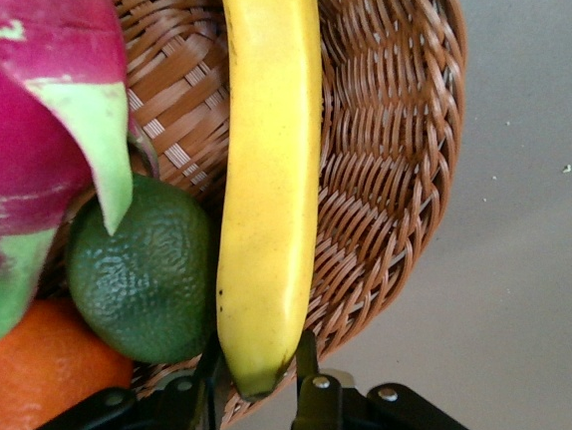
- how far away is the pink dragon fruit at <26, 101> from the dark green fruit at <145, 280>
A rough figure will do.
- About 7 centimeters
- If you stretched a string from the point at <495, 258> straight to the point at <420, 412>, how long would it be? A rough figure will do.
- About 17 centimeters
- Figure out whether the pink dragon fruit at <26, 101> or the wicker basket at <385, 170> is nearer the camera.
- The pink dragon fruit
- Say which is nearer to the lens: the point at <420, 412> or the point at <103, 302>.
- The point at <420, 412>
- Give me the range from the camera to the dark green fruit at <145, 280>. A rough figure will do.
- About 14 centimeters
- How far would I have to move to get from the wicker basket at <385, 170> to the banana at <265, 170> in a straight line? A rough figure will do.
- About 6 centimeters
